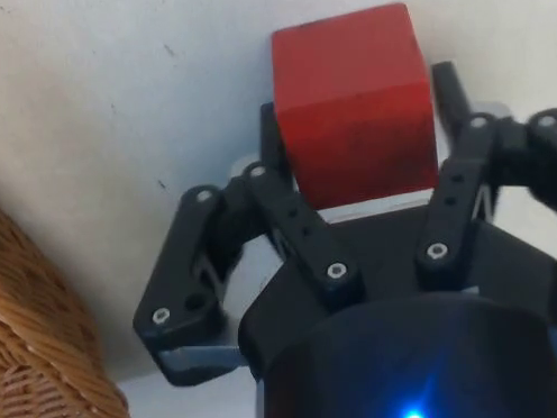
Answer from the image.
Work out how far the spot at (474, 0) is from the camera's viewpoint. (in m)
0.245 meters
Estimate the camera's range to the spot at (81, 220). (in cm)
31.6 centimeters
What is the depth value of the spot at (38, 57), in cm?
25.6 centimeters
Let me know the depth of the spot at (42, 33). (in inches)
9.8 inches
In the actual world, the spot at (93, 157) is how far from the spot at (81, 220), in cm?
4.0 centimeters
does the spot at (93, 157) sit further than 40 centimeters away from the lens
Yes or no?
no
